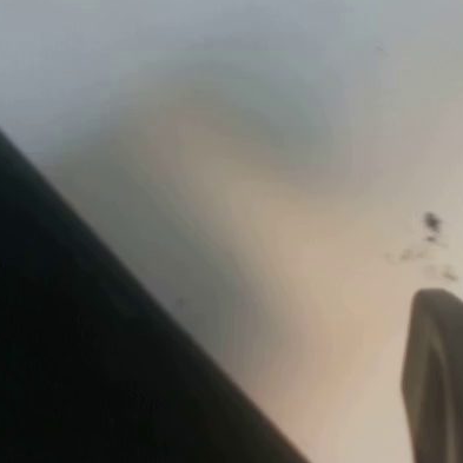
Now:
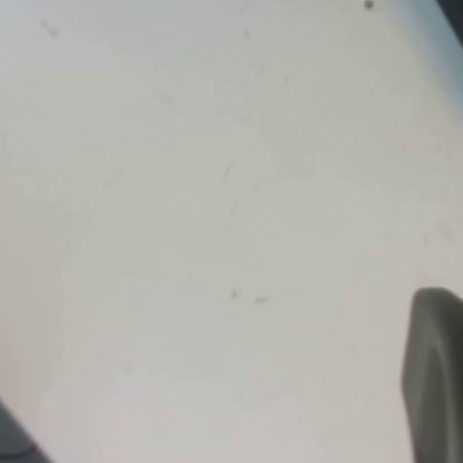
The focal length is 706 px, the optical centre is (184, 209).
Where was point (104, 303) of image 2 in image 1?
out of view
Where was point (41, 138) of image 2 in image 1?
out of view
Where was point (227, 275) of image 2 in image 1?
out of view
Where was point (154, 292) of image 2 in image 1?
out of view
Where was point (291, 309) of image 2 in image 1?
out of view
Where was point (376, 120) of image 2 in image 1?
out of view
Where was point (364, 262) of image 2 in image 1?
out of view
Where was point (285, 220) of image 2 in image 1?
out of view
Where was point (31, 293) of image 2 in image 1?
out of view
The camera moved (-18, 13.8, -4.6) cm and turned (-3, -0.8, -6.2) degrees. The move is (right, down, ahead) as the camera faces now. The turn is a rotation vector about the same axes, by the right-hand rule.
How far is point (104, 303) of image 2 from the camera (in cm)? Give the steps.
In image 1: out of view, so can't triangulate
Depth ≈ 31.5 cm
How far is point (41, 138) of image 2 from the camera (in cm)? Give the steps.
In image 1: out of view, so can't triangulate
Depth ≈ 31.5 cm
